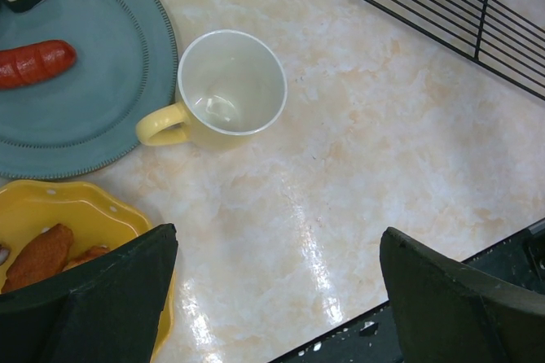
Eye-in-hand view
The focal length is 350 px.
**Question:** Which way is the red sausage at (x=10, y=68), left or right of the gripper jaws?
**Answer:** left

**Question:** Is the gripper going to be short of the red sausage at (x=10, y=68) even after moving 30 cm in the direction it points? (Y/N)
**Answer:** N

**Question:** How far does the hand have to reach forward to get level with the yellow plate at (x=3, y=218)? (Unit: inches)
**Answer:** 3.2 in

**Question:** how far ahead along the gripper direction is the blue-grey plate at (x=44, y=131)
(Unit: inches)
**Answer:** 5.8 in

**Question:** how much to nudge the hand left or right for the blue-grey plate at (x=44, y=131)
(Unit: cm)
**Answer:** left: 19.5 cm

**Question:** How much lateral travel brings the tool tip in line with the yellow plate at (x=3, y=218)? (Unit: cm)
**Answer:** left: 21.8 cm

